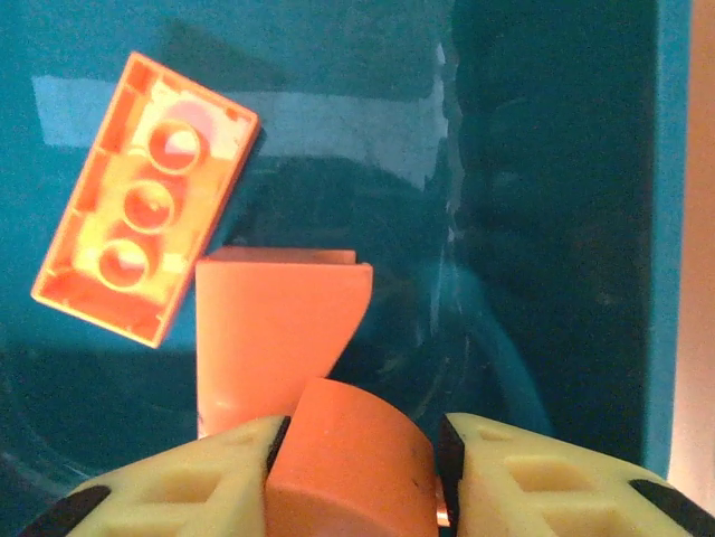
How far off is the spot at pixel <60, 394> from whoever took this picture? It's 123mm away.
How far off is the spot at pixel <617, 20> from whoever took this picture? It's 72mm away.
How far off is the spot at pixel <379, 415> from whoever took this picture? It's 88mm away.
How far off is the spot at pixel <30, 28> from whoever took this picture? It's 109mm away.
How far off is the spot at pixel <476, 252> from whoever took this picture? It's 123mm away.
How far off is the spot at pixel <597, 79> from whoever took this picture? It's 77mm away.
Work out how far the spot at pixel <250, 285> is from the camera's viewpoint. About 94mm.
